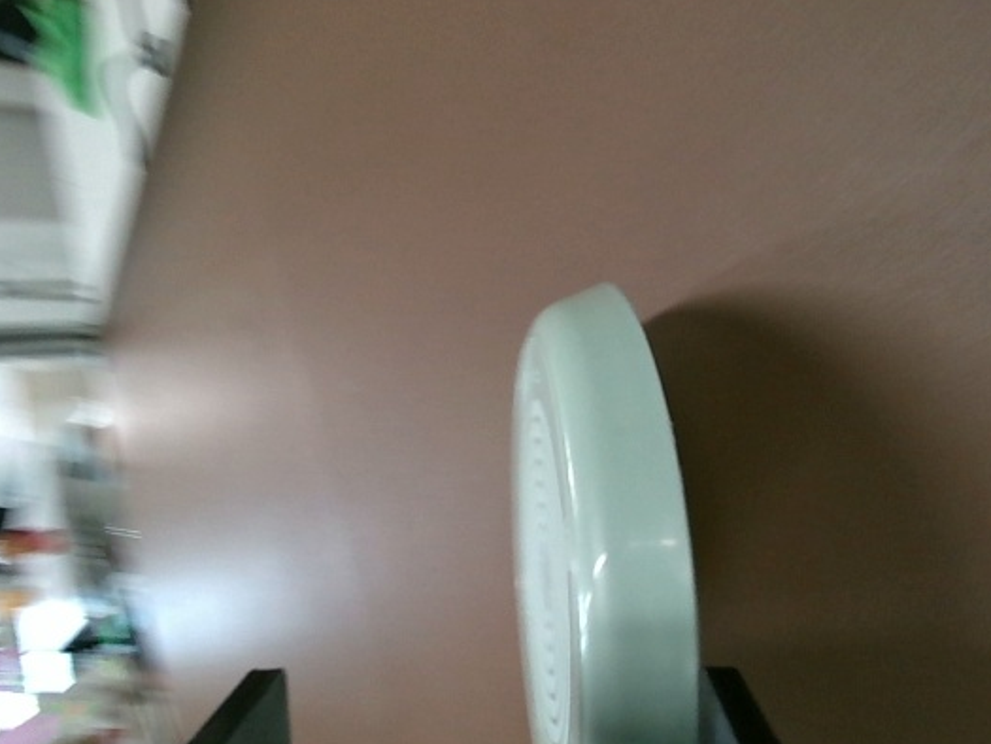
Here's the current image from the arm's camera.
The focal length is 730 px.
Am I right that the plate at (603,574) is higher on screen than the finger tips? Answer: yes
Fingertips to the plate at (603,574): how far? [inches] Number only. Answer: 1.6
